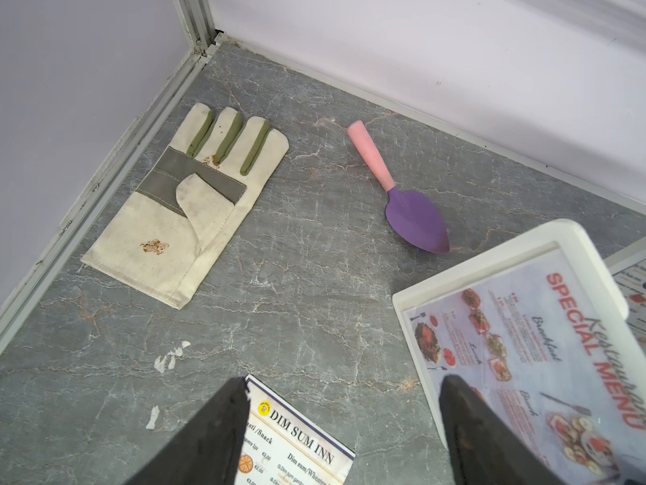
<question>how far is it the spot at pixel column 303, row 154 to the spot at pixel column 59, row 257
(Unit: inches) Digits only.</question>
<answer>12.3</answer>
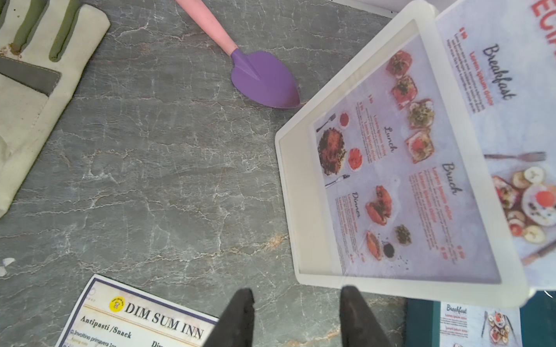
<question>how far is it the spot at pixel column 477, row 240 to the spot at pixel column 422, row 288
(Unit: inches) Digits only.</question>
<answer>1.9</answer>
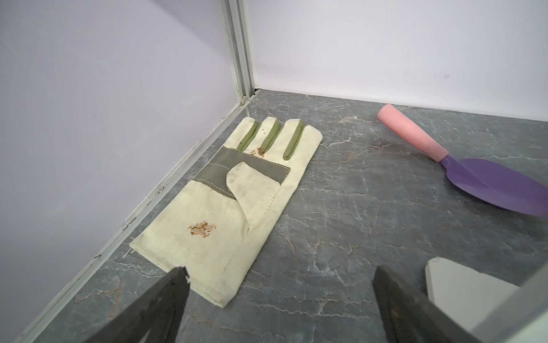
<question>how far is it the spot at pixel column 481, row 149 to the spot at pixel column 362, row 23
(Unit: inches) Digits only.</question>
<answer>10.5</answer>
